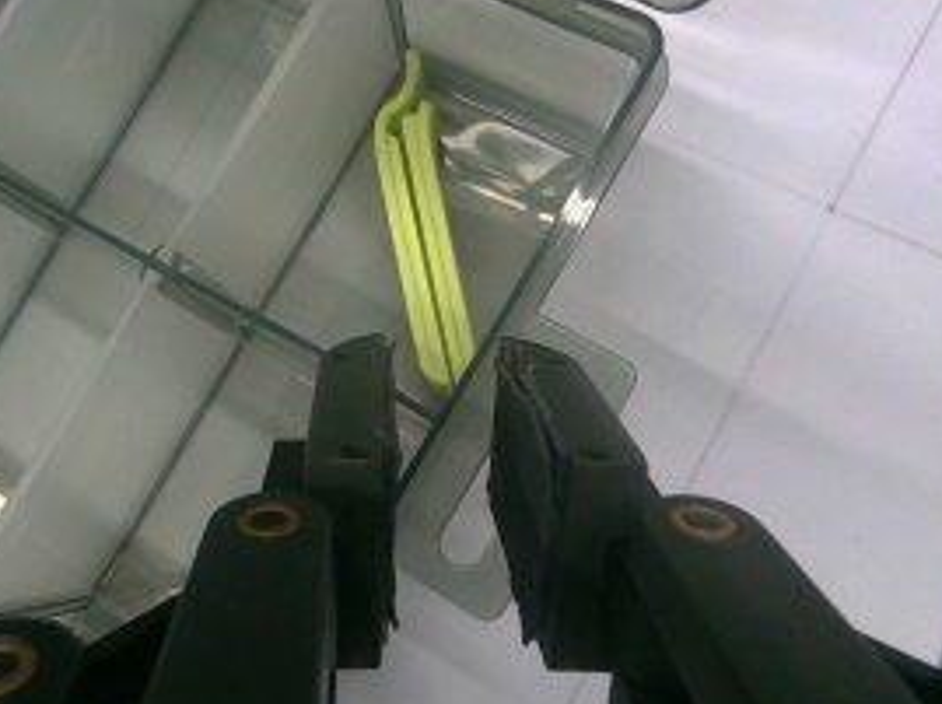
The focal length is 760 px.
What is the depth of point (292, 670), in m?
0.054
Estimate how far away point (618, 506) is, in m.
0.073
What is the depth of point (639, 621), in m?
0.069
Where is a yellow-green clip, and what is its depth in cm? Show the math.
Position in the image: (404, 117)
Edge pixels: (391, 226), (446, 217)
Size in the image = √((446 − 391)² + (226 − 217)²) = 56 px
Actual size ≈ 1.0 cm
Depth = focal length × actual size ÷ size in the image = 760 × 1.0 ÷ 56 = 13.6 cm
